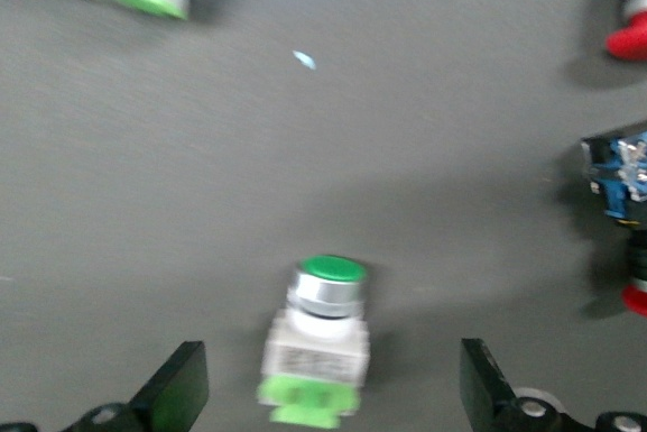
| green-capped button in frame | Yes. |
